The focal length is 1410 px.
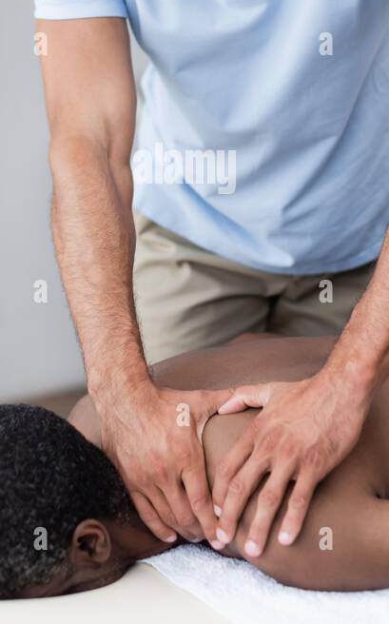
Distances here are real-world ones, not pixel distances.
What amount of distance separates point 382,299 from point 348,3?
448 millimetres

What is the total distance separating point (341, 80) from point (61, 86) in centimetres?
36

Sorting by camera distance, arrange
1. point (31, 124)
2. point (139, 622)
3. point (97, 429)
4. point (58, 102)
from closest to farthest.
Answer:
point (139, 622) < point (97, 429) < point (58, 102) < point (31, 124)

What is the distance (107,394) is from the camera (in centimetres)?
146

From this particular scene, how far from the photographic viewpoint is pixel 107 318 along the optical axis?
1556 mm

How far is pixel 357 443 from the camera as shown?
142 centimetres

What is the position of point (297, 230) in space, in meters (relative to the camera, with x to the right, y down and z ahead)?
(0.14, -0.11, 1.87)

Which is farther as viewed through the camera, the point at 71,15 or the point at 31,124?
the point at 31,124

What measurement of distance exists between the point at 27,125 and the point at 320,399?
2098 mm

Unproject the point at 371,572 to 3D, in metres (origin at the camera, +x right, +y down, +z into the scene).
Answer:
(0.16, 0.24, 1.32)

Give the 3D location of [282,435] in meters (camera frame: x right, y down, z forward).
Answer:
(0.08, 0.12, 1.34)

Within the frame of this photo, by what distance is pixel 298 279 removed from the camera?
1915 mm

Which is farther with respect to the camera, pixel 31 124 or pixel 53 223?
pixel 31 124

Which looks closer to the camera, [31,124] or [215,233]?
[215,233]

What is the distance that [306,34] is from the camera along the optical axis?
1.70 meters

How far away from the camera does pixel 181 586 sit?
135 centimetres

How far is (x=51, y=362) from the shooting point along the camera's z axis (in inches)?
139

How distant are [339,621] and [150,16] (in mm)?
821

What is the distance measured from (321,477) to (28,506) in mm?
280

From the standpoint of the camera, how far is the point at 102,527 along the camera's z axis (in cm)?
134

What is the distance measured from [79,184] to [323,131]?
1.08 ft

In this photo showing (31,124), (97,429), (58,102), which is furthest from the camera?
(31,124)

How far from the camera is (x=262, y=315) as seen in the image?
1968 millimetres
